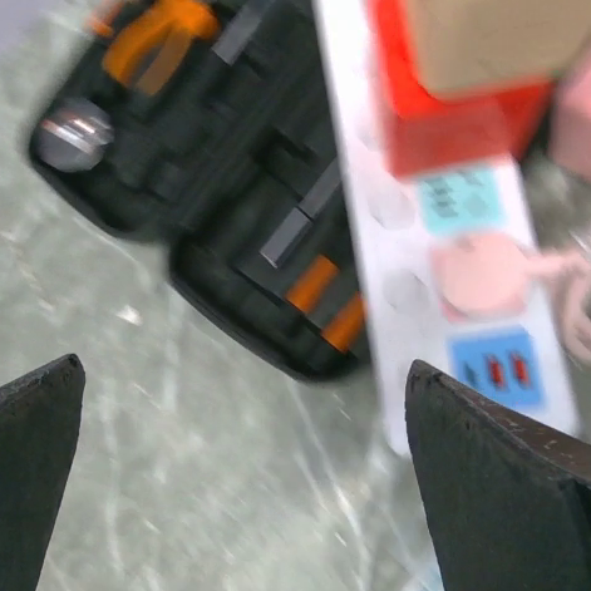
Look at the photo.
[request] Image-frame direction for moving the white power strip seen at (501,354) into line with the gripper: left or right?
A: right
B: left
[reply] B
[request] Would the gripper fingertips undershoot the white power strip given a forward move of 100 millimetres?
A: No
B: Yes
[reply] A
